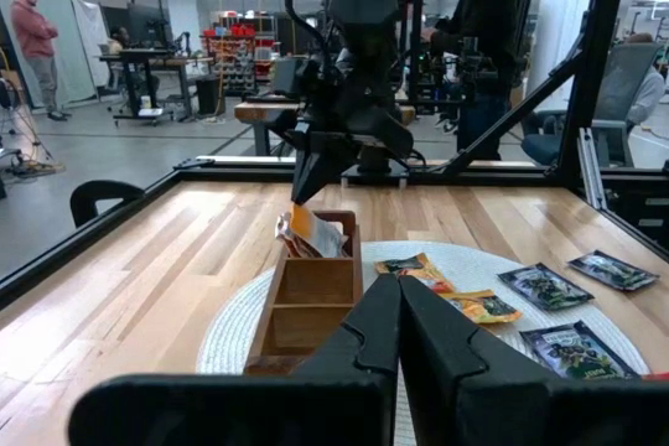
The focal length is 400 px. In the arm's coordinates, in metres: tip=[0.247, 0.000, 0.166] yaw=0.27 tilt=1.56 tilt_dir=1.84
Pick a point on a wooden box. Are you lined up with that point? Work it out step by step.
Wooden box: pixel (316, 285)
Going straight down, the gripper lands: below the picture
Offset right in the picture ≈ -0.059 m
Offset up in the picture ≈ 0.240 m
Picture right, in the arm's axes = (cos(yaw), sin(yaw)) = (cos(0.27), sin(0.27)) = (0.964, 0.267)
Picture up, in the arm's axes = (-sin(yaw), cos(yaw)) = (-0.267, 0.964)
Move = offset right * picture right + offset up * picture up = -0.059 * (0.964, 0.267) + 0.240 * (-0.267, 0.964) = (-0.121, 0.216) m
Target = tip + move = (0.247, 0.000) + (-0.121, 0.216) = (0.126, 0.216) m
Length of the move = sqrt((-0.121)^2 + 0.216^2) = 0.248 m
Lined up (within 0.02 m)? 0.248 >= 0.02, so no
